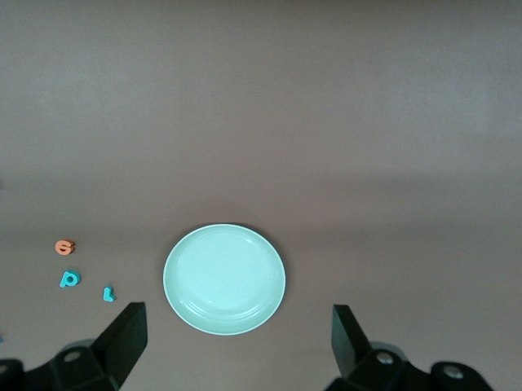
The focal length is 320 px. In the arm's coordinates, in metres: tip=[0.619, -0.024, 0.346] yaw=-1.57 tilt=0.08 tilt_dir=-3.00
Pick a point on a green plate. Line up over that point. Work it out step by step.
Green plate: at (224, 279)
Where the gripper would land: (251, 192)
Offset right in the image ≈ -0.048 m
Offset up in the image ≈ -0.148 m
Image right, in the arm's axes = (cos(yaw), sin(yaw)) = (cos(-1.57), sin(-1.57)) = (0.001, -1.000)
Image up, in the arm's axes = (-sin(yaw), cos(yaw)) = (1.000, 0.001)
Move = offset right × image right + offset up × image up = -0.048 × (0.001, -1.000) + (-0.148) × (1.000, 0.001) = (-0.148, 0.048) m
New position = tip + move = (0.619, -0.024) + (-0.148, 0.048) = (0.471, 0.024) m
Length of the move = √((-0.148)² + 0.048²) = 0.156 m
Lined up before the move (within 0.02 m)? 0.156 ≥ 0.02, so no
